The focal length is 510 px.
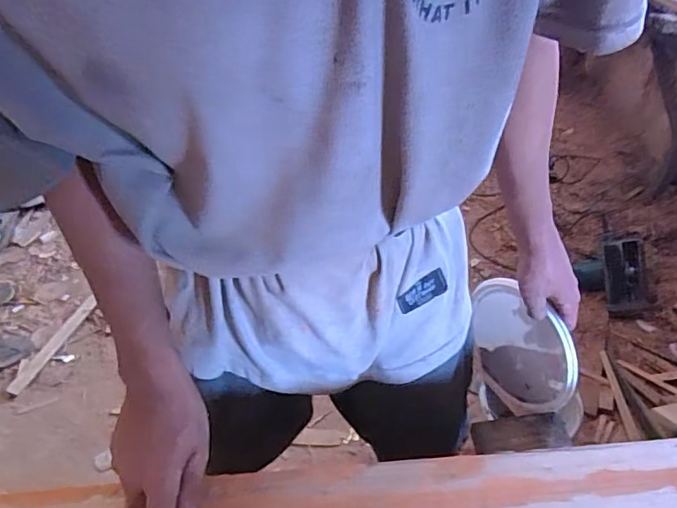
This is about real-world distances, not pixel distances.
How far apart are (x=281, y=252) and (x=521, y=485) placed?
324 mm

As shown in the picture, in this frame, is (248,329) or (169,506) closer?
(169,506)

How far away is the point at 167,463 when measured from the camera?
0.421 meters

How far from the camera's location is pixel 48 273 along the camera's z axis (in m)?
2.011

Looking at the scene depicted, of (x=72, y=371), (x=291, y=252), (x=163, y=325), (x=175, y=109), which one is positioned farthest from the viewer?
(x=72, y=371)

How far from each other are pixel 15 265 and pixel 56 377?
66.6cm

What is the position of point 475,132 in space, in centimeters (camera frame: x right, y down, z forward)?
(9.3, -8.2, 33.6)

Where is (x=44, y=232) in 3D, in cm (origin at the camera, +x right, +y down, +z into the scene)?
(-125.1, -9.2, 223.4)

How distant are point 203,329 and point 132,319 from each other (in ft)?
0.298

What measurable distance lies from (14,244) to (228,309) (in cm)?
204.9

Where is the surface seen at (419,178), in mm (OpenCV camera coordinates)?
(56, -52, 342)

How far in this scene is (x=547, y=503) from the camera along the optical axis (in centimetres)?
46.1

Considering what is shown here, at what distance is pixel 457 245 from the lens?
21.98 inches

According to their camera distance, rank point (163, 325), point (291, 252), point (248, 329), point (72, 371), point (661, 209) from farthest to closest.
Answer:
point (661, 209) → point (72, 371) → point (248, 329) → point (163, 325) → point (291, 252)

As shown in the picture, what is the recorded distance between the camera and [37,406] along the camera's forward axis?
1.549 meters

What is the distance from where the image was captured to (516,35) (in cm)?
28.6

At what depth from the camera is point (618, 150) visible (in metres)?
2.533

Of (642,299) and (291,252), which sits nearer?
(291,252)

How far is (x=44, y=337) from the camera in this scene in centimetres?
175.1

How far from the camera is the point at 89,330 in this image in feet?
5.752

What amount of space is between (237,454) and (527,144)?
0.514 metres

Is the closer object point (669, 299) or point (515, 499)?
point (515, 499)

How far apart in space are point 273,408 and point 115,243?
0.328 meters
